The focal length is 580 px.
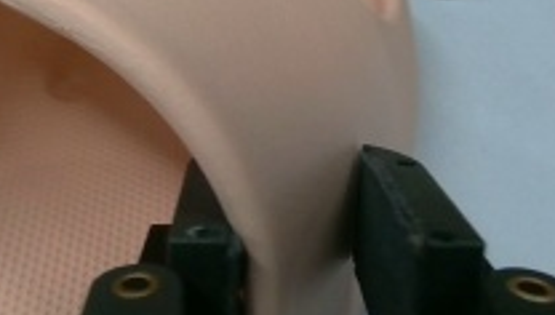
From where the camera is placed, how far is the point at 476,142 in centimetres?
16.4

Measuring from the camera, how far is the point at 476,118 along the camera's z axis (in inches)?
6.66

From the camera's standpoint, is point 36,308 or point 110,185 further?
point 110,185

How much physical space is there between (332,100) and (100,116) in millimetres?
78

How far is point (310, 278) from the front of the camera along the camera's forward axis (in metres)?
0.084

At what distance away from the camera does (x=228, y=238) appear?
0.069 meters

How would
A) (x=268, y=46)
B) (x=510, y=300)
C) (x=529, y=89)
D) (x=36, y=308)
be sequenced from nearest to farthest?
(x=510, y=300) < (x=268, y=46) < (x=36, y=308) < (x=529, y=89)

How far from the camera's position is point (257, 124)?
0.076 m

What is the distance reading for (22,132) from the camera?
13.5 centimetres

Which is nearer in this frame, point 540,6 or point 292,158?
point 292,158

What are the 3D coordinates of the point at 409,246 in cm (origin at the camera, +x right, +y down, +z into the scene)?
(1.5, 1.0, 6.9)

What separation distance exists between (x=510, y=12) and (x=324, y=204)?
139 millimetres

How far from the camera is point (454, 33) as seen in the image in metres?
0.189

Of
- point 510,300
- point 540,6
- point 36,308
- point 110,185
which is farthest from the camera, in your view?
point 540,6

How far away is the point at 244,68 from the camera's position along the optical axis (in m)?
0.079

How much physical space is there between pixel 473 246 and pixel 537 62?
0.136 m

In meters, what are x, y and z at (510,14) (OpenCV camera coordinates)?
(0.076, -0.047, 0.195)

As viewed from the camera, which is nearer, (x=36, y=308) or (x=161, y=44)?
(x=161, y=44)

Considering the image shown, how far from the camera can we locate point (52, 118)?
142 mm

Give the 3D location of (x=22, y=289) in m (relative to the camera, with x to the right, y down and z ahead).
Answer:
(-0.052, 0.027, 0.116)
